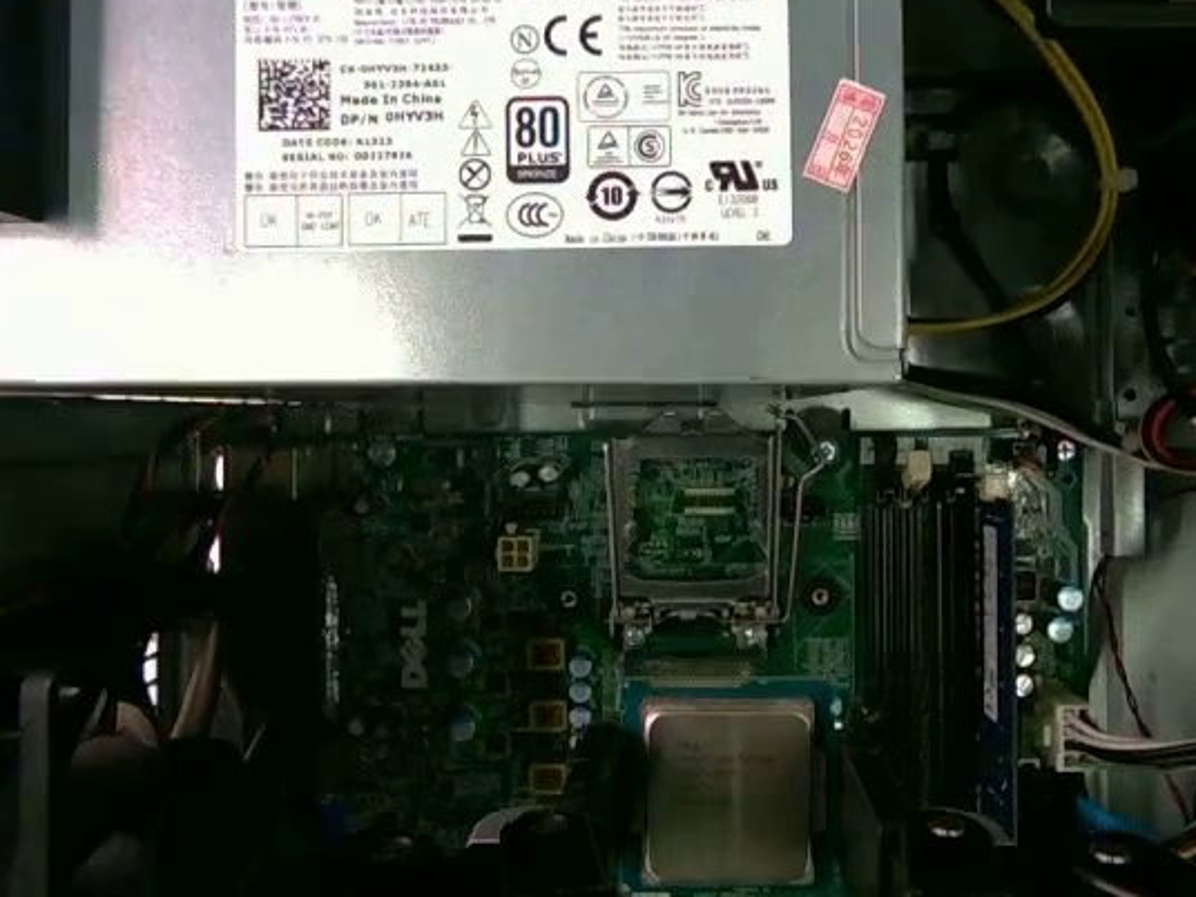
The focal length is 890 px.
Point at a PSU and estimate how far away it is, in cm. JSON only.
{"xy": [436, 134], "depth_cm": 12.3}
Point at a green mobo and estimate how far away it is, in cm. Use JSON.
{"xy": [454, 601], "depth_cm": 26.0}
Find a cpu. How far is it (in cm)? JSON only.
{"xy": [730, 786], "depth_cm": 15.0}
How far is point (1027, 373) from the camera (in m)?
0.273
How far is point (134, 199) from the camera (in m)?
0.122
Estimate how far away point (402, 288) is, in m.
0.123
